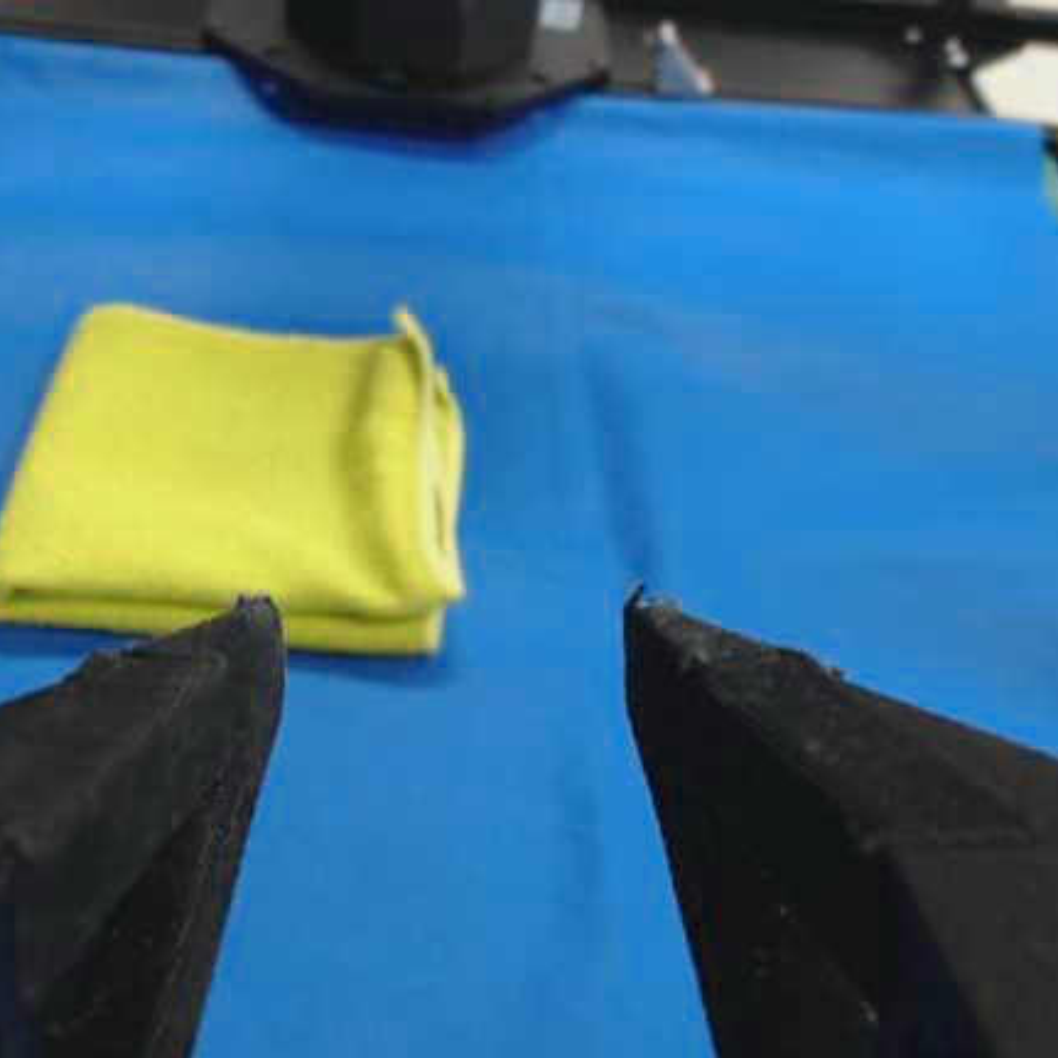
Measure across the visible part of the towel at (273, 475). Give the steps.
Actual size ≈ 14.7 cm
Endpoints: (18, 461), (462, 487)
Size in the image = √((462 − 18)² + (487 − 461)²) = 445 px
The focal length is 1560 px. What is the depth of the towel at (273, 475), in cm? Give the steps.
Depth = focal length × actual size ÷ size in the image = 1560 × 14.7 ÷ 445 = 51.5 cm
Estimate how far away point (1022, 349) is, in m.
0.650
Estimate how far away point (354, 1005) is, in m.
0.388
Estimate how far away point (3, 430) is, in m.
0.546
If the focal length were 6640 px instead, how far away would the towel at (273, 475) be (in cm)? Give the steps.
Depth = focal length × actual size ÷ size in the image = 6640 × 14.7 ÷ 445 = 219.3 cm
